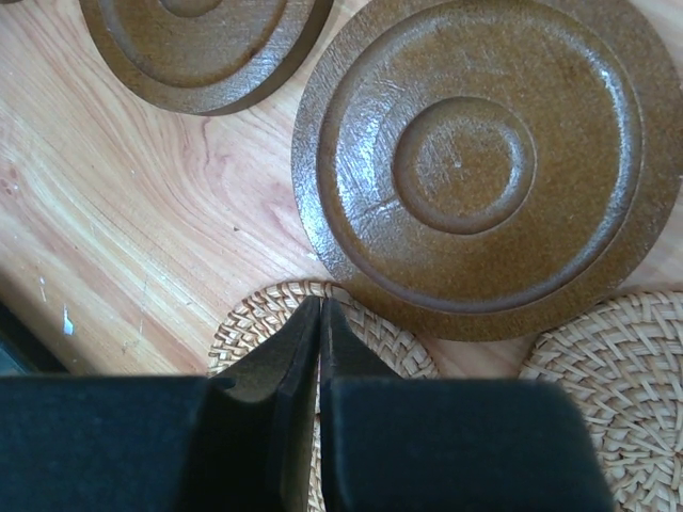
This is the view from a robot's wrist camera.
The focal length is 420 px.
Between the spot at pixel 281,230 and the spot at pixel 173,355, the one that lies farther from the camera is the spot at pixel 173,355.
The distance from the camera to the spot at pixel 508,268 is 12 cm.
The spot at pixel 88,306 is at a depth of 22 cm.
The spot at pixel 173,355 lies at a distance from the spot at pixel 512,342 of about 15 cm.
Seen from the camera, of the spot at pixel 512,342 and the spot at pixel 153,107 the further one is the spot at pixel 153,107.
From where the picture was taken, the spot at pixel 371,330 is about 15 cm away.
